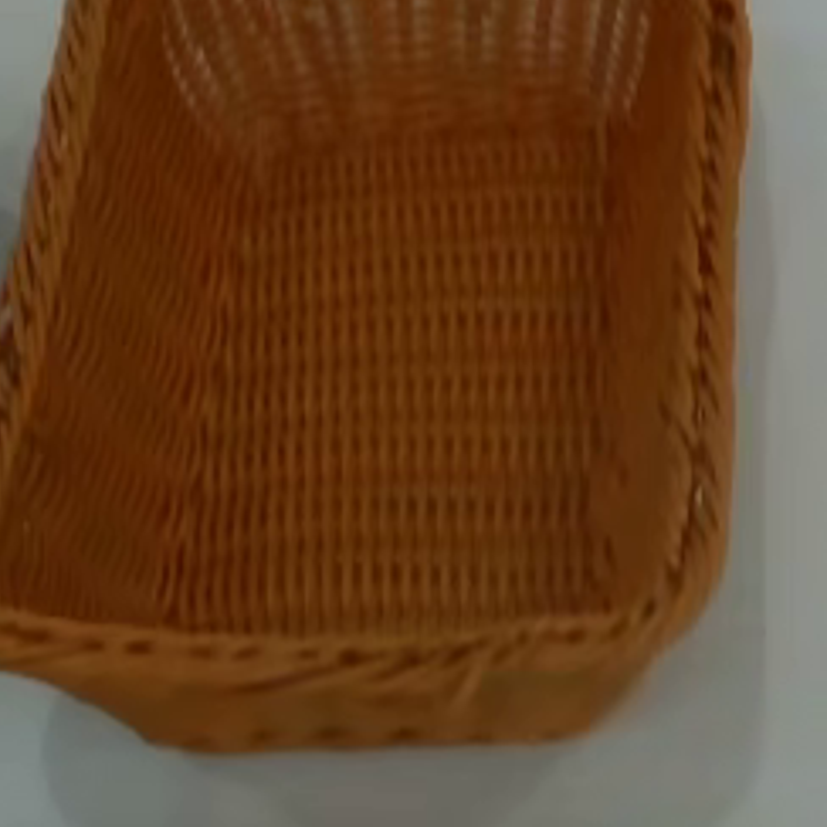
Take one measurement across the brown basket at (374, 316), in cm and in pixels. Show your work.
Real span ~ 19.4 cm
Opposite edges: (14, 256), (733, 316)
Span in pixels = sqrt((733 - 14)**2 + (316 - 256)**2) = 721 px
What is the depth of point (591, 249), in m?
0.64
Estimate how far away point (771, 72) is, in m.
0.67
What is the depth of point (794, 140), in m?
0.65
